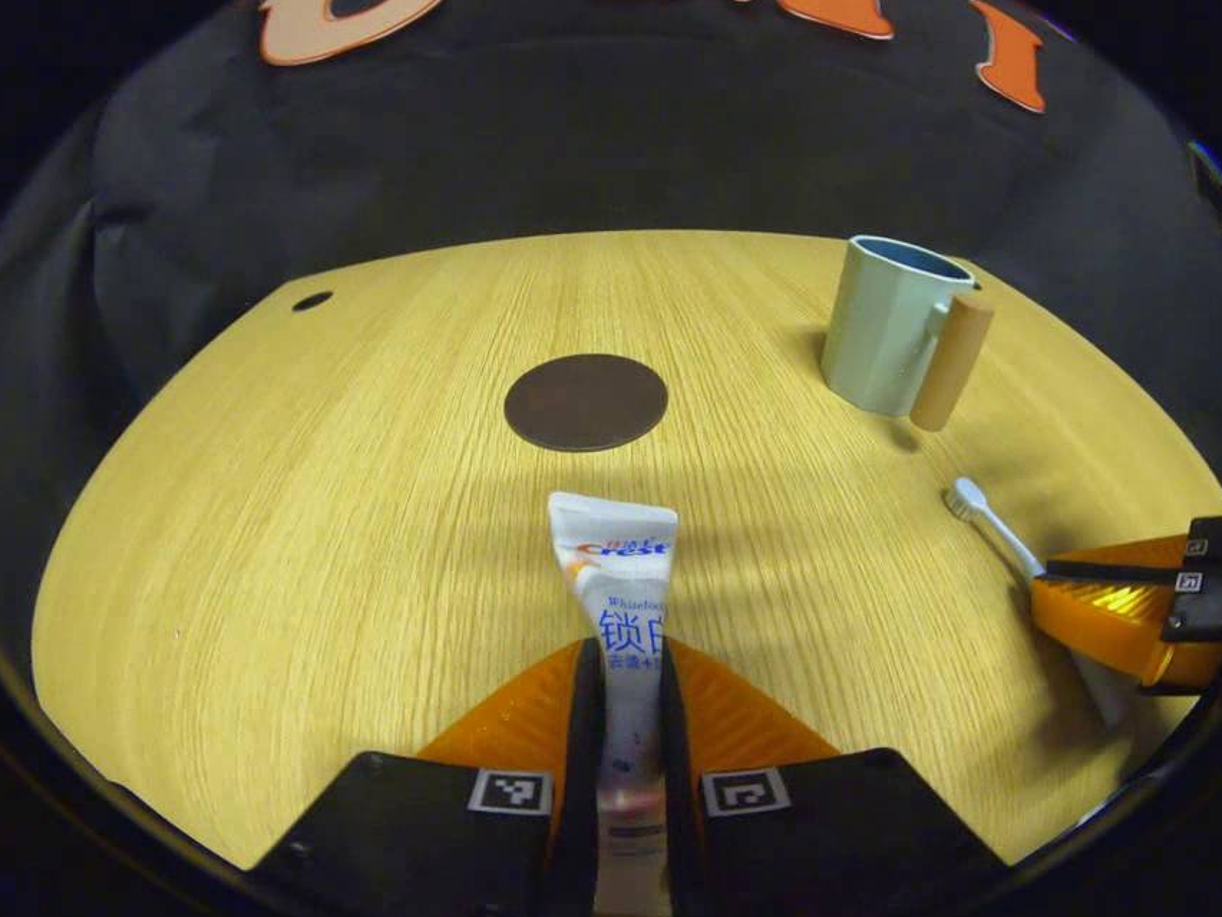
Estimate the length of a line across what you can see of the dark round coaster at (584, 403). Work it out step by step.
Actual size ≈ 10.2 cm
Edge pixels: (505, 403), (666, 403)
Apparent size = 666 - 505 = 161 px
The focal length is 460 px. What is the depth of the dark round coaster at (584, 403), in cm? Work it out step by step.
Distance from the camera = focal length × actual size / apparent size = 460 × 10.2 / 161 = 29.1 cm
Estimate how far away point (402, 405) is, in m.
0.29
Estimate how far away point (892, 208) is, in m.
0.48
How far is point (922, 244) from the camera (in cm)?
50.1
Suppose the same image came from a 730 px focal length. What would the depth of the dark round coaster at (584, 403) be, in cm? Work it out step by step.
Distance from the camera = focal length × actual size / apparent size = 730 × 10.2 / 161 = 46.2 cm
